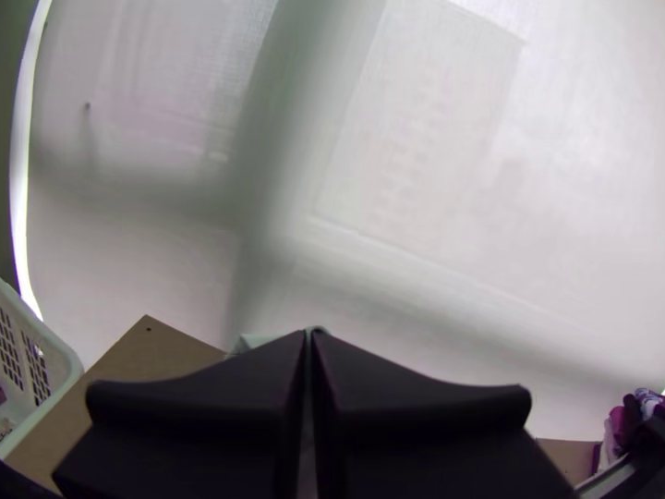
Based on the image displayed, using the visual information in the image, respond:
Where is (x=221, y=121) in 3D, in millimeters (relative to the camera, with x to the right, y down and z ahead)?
(-136, -161, 359)

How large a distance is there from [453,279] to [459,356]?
0.144 metres

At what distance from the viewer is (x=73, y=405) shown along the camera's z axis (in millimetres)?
236

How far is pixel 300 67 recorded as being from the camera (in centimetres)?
33.1

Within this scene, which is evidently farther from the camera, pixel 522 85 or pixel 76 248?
pixel 76 248

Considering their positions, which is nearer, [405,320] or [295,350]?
[295,350]

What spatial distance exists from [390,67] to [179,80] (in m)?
0.265

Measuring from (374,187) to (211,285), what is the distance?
0.897ft

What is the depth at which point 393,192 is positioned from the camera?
15.13 inches

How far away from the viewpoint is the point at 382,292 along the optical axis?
0.437 metres

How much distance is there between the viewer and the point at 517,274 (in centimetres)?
41.4

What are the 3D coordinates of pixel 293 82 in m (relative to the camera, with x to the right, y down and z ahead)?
(-0.043, -0.198, 0.339)

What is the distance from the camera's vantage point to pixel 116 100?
1.133ft

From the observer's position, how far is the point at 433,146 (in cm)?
35.9

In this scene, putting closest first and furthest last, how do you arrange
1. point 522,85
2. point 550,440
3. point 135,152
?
point 522,85 → point 135,152 → point 550,440

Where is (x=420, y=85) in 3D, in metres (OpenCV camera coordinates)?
(0.107, -0.193, 0.331)

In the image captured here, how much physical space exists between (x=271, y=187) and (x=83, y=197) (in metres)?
0.333

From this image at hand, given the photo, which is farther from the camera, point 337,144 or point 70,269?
point 70,269

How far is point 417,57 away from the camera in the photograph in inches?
12.49

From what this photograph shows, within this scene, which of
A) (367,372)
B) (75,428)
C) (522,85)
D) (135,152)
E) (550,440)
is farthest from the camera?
(550,440)

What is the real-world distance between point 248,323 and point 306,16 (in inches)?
17.24

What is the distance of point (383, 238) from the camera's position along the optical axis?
40.8 centimetres

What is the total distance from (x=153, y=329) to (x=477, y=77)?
0.550 m
